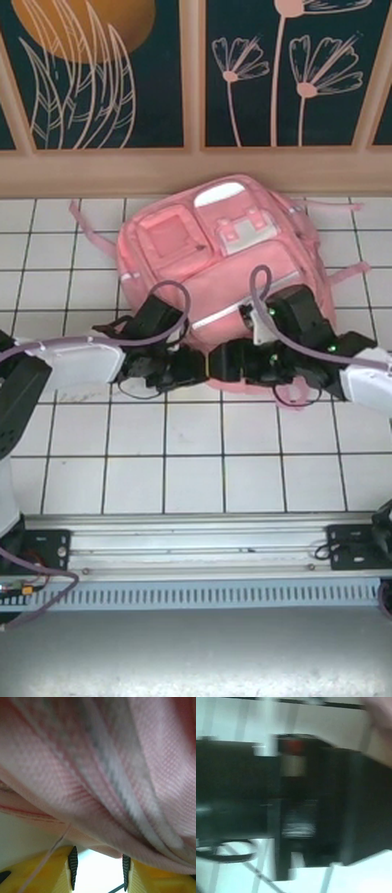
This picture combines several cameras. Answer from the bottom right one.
**Question:** If I'm looking through this camera, how far away is point (214, 699)?
1. 43.1 centimeters
2. 68.6 centimeters
3. 109.2 centimeters
4. 27.1 centimeters
**Answer:** 1.

**Question:** Report the depth value at point (310, 771).
1. 12.7 centimeters
2. 70.5 centimeters
3. 22.5 centimeters
4. 39.8 centimeters
**Answer:** 1.

**Question:** Does point (232, 713) appear closer to the camera than point (285, 797) in this picture?
1. No
2. Yes
**Answer:** 1.

**Question:** Which is farther from the spot the photo was taken from, point (235, 697) or point (370, 874)?
1. point (235, 697)
2. point (370, 874)
**Answer:** 1.

**Question:** I need the actual distance from point (235, 697) to point (310, 771), not the on-screen one.
1. 14.0 centimeters
2. 30.1 centimeters
**Answer:** 2.

**Question:** What is the distance between point (232, 713) and point (285, 797), measured point to point?
1. 29.8 centimeters
2. 16.4 centimeters
3. 98.5 centimeters
4. 54.2 centimeters
**Answer:** 1.

**Question:** How far from the camera would you say point (259, 785) is?
1. 13.6 centimeters
2. 9.6 centimeters
3. 19.2 centimeters
**Answer:** 1.

